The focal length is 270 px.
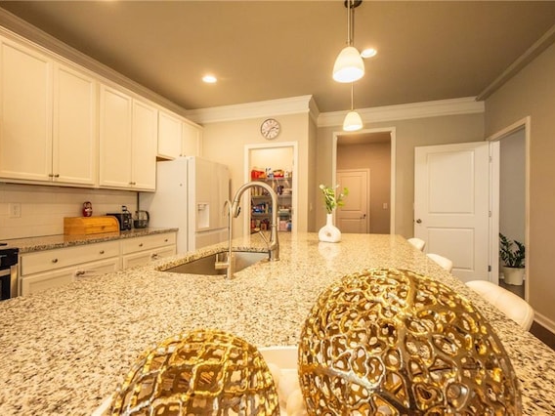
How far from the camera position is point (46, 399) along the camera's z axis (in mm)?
339

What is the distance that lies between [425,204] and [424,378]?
4.02m

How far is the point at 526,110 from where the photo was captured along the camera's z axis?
2767mm

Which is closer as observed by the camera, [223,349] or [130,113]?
[223,349]

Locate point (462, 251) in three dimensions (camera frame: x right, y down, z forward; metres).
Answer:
(2.42, 0.57, 3.58)

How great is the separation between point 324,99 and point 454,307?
382 cm

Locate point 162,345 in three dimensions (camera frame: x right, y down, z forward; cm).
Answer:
(-10, 12, 24)

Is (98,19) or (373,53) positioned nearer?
(98,19)

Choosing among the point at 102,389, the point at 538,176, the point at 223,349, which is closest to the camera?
the point at 223,349

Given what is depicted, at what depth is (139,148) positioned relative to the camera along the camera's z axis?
9.68 ft

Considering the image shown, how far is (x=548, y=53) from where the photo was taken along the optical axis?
7.97ft

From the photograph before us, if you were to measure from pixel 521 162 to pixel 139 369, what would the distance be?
5.53m

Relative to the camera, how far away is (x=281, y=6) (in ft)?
6.56

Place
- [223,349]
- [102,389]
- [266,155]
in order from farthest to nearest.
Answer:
[266,155] > [102,389] > [223,349]

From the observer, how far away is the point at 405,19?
2142 mm

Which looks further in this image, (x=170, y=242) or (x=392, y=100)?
(x=392, y=100)

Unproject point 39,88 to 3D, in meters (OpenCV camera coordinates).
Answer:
(-1.83, -0.92, 2.02)

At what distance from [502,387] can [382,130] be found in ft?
14.1

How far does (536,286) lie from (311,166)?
8.91ft

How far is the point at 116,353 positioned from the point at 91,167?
2.50m

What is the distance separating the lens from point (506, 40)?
8.00 ft

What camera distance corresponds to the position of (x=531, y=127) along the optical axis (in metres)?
2.68

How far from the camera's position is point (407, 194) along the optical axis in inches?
157
